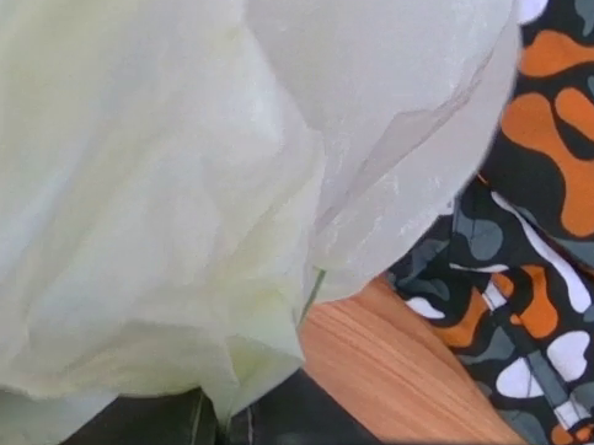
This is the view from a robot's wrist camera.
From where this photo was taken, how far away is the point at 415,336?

About 367 mm

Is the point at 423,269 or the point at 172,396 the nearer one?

The point at 172,396

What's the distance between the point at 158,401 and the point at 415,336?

About 285 mm

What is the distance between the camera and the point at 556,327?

About 349 mm

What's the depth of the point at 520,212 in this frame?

About 330 mm

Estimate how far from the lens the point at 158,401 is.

About 93 mm

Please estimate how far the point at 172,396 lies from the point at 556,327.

About 284 mm

